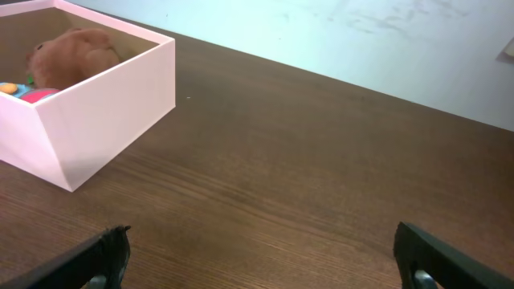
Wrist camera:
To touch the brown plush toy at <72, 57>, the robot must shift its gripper 211 millimeters to the left, 38 millimeters up and 238 millimeters forward.
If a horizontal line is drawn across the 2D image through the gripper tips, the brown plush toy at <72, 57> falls above it.
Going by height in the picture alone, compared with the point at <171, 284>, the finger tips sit higher.
